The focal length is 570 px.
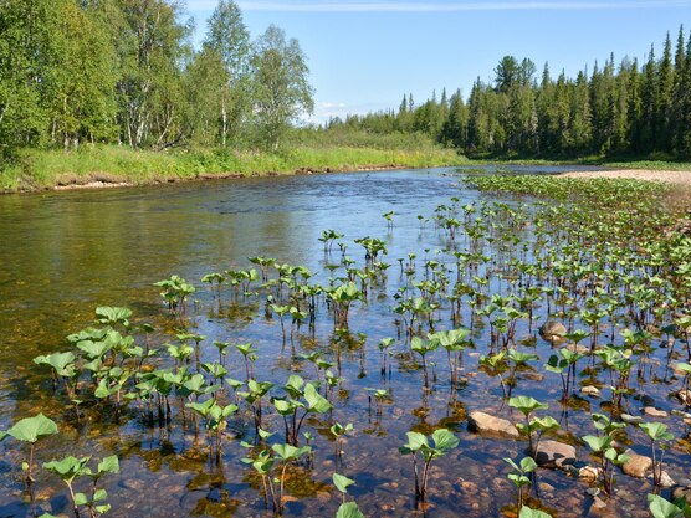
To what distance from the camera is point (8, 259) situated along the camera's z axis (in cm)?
1551

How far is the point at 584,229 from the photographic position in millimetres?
17421

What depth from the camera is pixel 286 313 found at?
11039mm

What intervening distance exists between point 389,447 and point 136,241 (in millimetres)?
14695

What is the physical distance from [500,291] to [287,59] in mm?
54616

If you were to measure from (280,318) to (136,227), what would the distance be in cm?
1338

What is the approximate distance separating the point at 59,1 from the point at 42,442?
1519 inches

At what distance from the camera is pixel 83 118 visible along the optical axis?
41.9m

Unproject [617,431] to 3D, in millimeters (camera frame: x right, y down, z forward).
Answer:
(2995, 1905, 6262)

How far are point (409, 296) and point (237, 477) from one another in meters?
7.14

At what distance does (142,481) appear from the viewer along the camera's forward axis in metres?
5.44

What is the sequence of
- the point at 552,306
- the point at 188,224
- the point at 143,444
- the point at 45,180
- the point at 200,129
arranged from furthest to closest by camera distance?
the point at 200,129 > the point at 45,180 > the point at 188,224 > the point at 552,306 > the point at 143,444

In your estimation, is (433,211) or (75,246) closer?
(75,246)

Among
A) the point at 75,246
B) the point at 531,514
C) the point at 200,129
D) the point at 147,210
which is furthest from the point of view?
the point at 200,129

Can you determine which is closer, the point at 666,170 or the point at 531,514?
the point at 531,514

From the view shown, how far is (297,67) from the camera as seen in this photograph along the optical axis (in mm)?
62035

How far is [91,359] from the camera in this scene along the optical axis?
7072 mm

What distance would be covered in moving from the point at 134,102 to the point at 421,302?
48748 mm

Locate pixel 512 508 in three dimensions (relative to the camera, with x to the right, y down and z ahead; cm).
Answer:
(148, 221, 504)

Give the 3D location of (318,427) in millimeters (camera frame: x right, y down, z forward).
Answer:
(-307, 1945, 6557)

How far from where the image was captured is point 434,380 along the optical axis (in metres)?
7.80

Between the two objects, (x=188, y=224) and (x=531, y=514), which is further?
(x=188, y=224)

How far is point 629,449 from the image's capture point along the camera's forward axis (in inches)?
234
